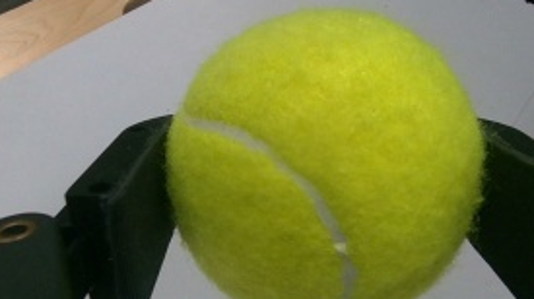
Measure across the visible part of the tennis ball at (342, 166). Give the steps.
Physical size ≈ 6.7 cm
Opposite edges: (167, 166), (482, 166)
Size in the image = 482 − 167 = 315 px
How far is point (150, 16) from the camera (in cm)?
35.2
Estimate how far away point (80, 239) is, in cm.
7.7
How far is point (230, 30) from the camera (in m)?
0.349
